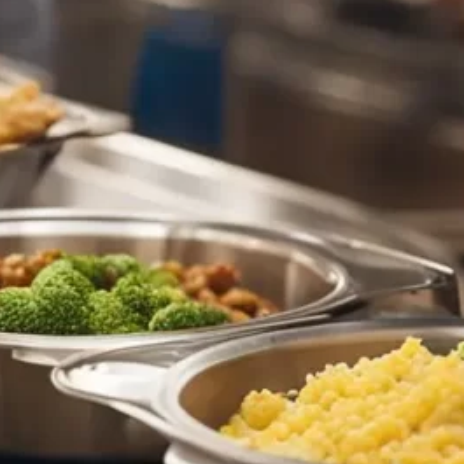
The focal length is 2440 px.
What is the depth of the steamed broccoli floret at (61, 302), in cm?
216.8
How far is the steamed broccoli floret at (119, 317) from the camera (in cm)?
218.6
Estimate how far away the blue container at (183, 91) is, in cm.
585.9
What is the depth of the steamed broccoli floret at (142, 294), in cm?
223.8
